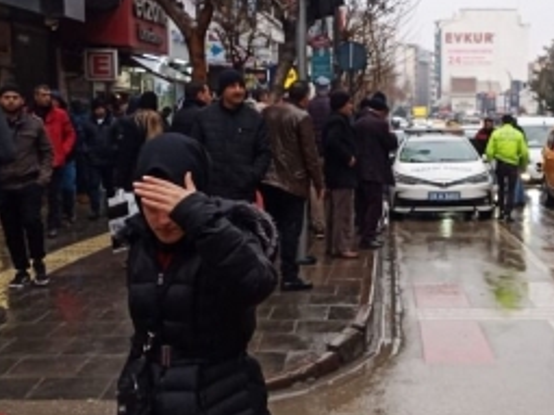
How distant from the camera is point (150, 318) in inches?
123

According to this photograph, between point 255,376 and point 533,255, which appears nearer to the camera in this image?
point 255,376

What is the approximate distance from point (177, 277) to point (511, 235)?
12.9 m

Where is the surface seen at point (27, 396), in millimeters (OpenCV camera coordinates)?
(-1467, 1127, 6793)

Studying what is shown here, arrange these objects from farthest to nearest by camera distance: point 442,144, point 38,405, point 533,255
point 442,144
point 533,255
point 38,405

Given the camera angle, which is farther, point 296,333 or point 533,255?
point 533,255

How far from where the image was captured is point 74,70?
910 inches

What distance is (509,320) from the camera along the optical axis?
29.8ft

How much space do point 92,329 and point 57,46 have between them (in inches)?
567

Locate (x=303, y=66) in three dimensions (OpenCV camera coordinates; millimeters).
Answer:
(298, -1560, 12276)

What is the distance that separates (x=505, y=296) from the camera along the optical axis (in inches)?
404

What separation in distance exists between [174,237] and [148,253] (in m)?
0.13

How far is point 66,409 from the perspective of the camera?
6.56 meters

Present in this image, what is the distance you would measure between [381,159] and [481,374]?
20.8 ft

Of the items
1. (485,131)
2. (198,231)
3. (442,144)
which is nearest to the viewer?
(198,231)

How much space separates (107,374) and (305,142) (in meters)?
3.65

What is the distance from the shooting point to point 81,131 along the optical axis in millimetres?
15662

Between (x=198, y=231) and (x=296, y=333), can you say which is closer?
(x=198, y=231)

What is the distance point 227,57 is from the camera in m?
23.9

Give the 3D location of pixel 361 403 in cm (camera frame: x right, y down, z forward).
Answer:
(51, 119, 663)

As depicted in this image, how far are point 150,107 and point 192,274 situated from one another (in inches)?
328

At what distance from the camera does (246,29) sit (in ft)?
90.5

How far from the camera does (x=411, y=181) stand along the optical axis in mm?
17498
